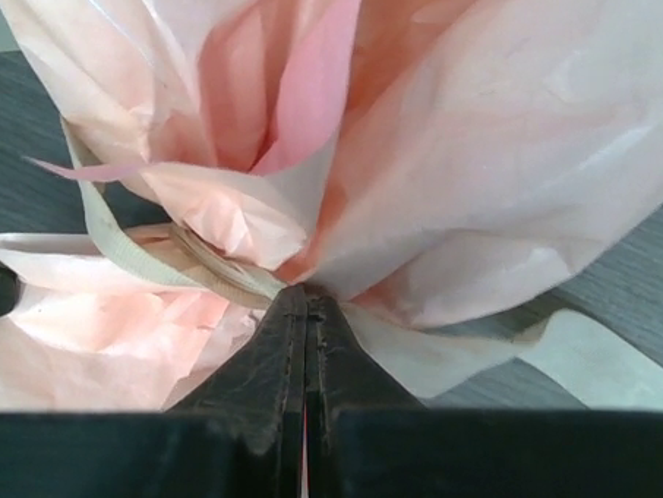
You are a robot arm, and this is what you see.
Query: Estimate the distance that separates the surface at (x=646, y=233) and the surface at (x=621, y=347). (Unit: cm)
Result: ~3.7 cm
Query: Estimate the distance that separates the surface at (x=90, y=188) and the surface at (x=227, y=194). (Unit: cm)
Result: ~4.7 cm
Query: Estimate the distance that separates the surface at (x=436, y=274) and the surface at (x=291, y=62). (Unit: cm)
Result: ~6.0 cm
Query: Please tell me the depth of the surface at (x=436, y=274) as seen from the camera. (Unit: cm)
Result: It's roughly 15.0 cm from the lens.
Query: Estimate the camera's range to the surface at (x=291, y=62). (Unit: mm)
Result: About 146 mm from the camera.
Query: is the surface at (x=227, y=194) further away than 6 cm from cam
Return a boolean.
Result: true
